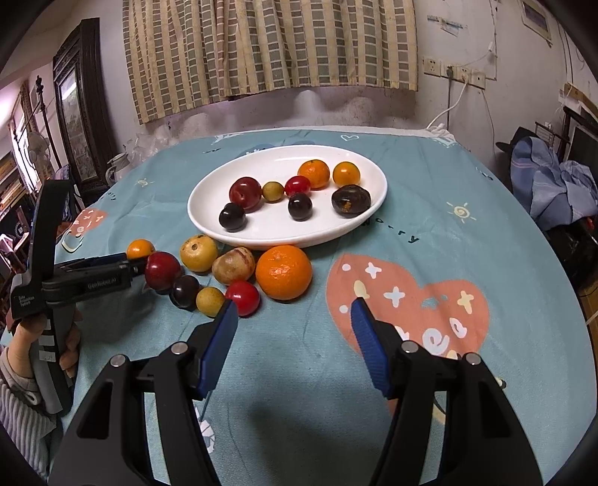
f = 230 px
Distance from camera: which is greater, point x=424, y=249 or point x=302, y=101? point x=302, y=101
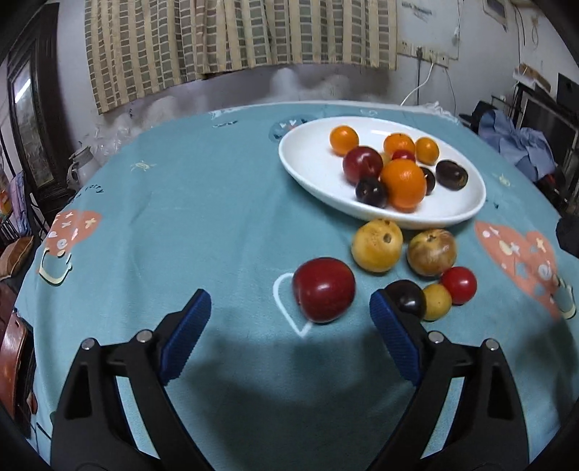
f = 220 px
Distance from camera: which is greater, point x=294, y=218 or point x=362, y=218? point x=294, y=218
